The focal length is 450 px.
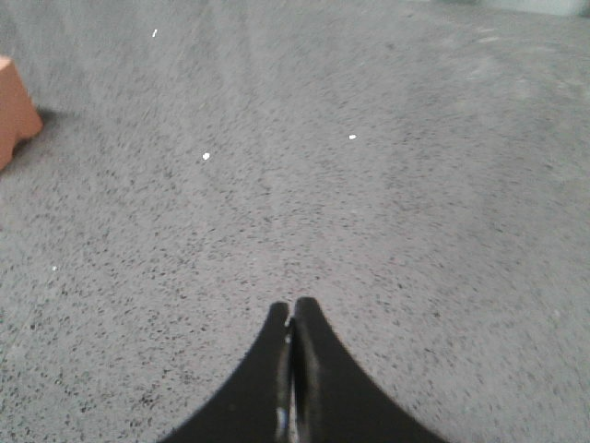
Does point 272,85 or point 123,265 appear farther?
point 272,85

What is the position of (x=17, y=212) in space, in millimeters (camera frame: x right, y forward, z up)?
(-187, 312, -1)

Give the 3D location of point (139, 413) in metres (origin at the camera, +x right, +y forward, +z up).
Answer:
(-0.077, 0.231, -0.102)

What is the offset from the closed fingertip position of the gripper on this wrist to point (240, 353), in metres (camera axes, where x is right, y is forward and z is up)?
(-0.032, 0.136, -0.047)

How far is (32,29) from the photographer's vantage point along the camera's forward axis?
1.529 feet

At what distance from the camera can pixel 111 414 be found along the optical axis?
23.0cm

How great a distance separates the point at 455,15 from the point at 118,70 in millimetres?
375

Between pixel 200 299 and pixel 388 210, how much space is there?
145 mm

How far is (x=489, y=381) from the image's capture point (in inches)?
9.80

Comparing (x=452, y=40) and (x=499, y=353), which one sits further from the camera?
(x=452, y=40)

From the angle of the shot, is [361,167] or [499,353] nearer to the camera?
[499,353]

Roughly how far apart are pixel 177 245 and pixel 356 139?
172mm

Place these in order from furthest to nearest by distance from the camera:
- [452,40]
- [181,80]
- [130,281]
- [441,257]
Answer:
[452,40] → [181,80] → [441,257] → [130,281]

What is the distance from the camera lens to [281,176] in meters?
0.35

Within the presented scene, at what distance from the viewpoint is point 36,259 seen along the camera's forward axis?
0.29 metres

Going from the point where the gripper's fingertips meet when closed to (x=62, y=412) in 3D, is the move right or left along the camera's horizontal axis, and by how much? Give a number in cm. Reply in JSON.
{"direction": "left", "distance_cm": 11.8}

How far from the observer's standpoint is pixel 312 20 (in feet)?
1.66

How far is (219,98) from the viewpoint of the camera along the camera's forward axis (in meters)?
0.41

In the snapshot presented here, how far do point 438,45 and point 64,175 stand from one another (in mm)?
383

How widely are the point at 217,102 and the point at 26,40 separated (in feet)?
0.71

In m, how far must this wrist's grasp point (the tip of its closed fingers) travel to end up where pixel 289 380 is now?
0.03

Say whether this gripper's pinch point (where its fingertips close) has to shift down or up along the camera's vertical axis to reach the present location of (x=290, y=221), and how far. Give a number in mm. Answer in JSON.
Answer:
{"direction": "up", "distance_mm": 24}

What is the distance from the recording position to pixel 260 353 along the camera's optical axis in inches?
3.41

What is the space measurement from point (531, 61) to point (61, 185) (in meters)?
0.45

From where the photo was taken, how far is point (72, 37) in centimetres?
46.1

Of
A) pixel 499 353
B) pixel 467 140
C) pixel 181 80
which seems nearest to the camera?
pixel 499 353

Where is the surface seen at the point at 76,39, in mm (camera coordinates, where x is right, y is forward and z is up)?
(-215, 458, 172)
